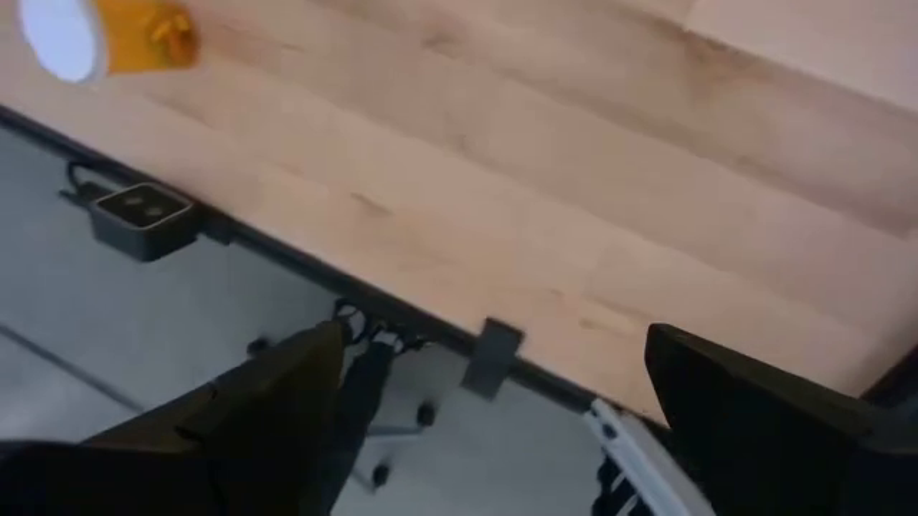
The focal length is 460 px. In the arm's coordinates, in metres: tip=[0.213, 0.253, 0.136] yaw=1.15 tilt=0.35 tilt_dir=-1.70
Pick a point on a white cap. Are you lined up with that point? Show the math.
White cap: pixel (62, 23)
Where the gripper would land: (575, 173)
Offset right in the image ≈ -0.239 m
Offset up in the image ≈ 0.069 m
Image right, in the arm's axes = (cos(yaw), sin(yaw)) = (cos(1.15), sin(1.15)) = (0.408, 0.913)
Image up, in the arm's axes = (-sin(yaw), cos(yaw)) = (-0.913, 0.408)
Move = offset right · image right + offset up · image up = -0.239 · (0.408, 0.913) + 0.069 · (-0.913, 0.408) = (-0.161, -0.190) m
New position = tip + move = (0.213, 0.253) + (-0.161, -0.190) = (0.052, 0.063) m
Distance to move = √((-0.161)² + (-0.190)²) = 0.249 m
Lined up (within 0.02 m)? 0.249 ≥ 0.02, so no
